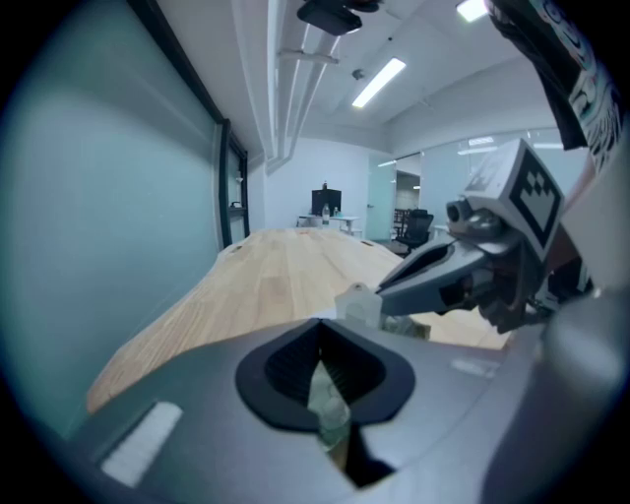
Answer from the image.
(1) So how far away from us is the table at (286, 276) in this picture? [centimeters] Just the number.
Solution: 41.1
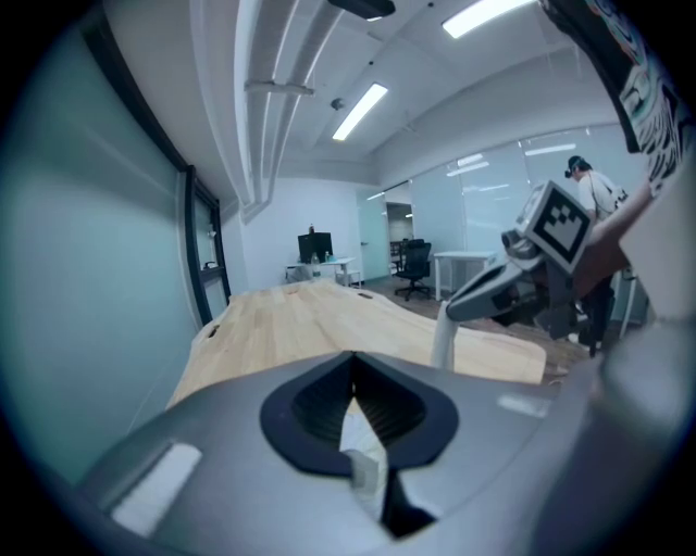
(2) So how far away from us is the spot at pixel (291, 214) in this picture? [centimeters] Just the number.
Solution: 304.4
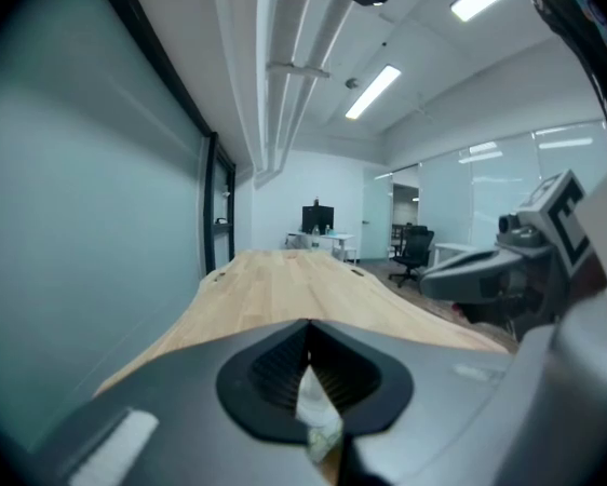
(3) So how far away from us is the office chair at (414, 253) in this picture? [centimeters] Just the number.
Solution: 263.1
